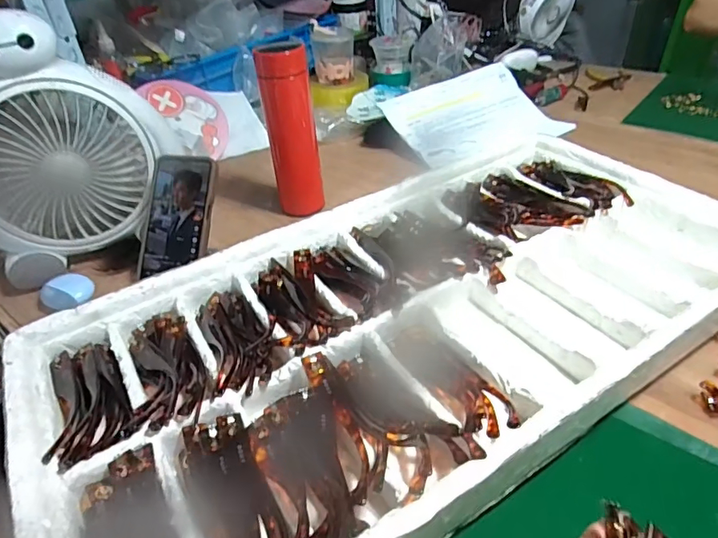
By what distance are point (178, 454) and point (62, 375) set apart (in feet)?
0.54

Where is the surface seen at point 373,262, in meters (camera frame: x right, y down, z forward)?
(0.016, -0.008, 0.571)

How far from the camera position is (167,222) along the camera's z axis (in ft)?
1.94

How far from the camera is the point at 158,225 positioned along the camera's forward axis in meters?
0.59

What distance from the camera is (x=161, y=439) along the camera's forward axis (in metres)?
0.39

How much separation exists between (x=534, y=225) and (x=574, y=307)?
132 millimetres

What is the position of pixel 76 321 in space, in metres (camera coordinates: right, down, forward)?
(-0.276, 0.051, 0.489)

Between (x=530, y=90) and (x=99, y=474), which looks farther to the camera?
(x=530, y=90)

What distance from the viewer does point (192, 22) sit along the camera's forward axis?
97.1 cm

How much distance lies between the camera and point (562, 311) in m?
0.52

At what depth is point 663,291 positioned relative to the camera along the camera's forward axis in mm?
498

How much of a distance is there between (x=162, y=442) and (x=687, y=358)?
46.9cm

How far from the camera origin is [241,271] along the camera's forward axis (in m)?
0.56

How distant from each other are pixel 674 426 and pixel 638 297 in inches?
5.38

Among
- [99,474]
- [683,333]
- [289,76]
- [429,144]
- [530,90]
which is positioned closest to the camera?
[99,474]

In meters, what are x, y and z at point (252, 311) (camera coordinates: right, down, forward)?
(-0.109, 0.044, 0.513)

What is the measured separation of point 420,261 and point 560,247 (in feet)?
0.51

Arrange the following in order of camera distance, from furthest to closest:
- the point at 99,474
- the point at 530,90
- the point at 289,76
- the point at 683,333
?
the point at 530,90, the point at 289,76, the point at 683,333, the point at 99,474

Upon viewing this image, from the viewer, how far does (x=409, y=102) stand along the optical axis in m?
0.90

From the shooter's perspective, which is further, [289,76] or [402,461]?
[289,76]

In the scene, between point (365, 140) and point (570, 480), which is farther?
point (365, 140)

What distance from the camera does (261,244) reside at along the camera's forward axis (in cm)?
56.7

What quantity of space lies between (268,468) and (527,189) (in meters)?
0.49
